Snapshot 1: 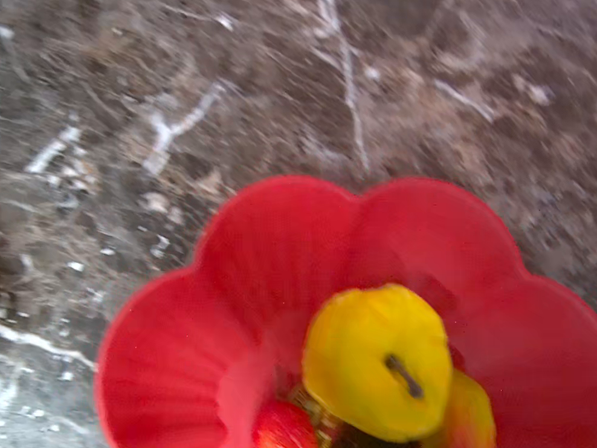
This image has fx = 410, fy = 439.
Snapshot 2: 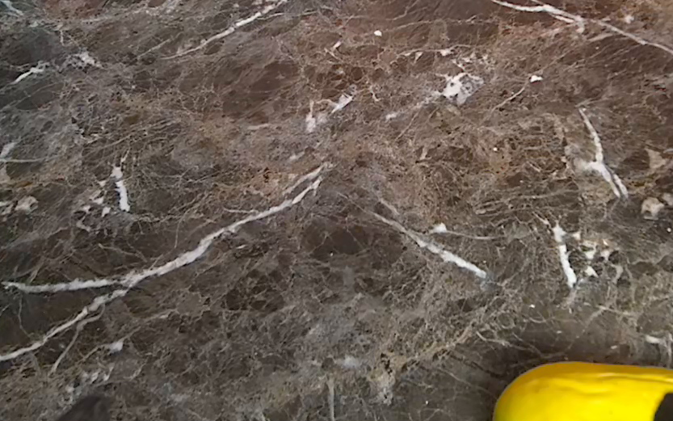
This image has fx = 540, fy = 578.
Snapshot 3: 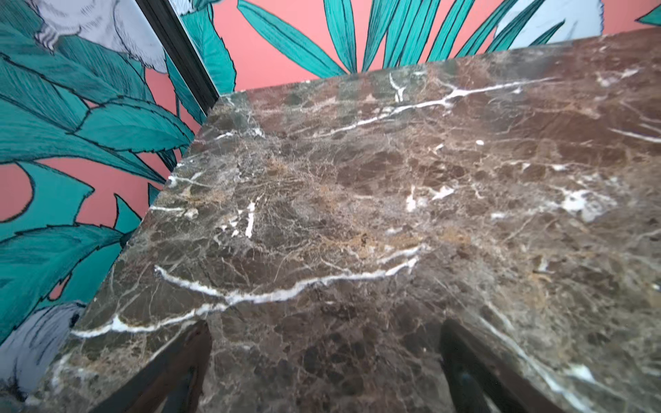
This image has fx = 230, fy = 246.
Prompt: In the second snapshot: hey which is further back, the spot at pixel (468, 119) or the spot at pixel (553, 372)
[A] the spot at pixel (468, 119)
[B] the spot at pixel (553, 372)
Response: A

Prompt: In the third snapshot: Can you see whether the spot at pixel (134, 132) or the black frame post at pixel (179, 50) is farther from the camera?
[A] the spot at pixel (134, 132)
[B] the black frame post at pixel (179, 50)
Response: B

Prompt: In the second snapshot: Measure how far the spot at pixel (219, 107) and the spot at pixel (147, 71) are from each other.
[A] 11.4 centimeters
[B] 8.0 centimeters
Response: B

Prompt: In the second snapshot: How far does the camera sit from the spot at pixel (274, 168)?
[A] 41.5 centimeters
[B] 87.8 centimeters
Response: A

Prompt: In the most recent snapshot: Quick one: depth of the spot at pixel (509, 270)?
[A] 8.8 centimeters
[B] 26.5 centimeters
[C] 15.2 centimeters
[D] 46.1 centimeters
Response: C

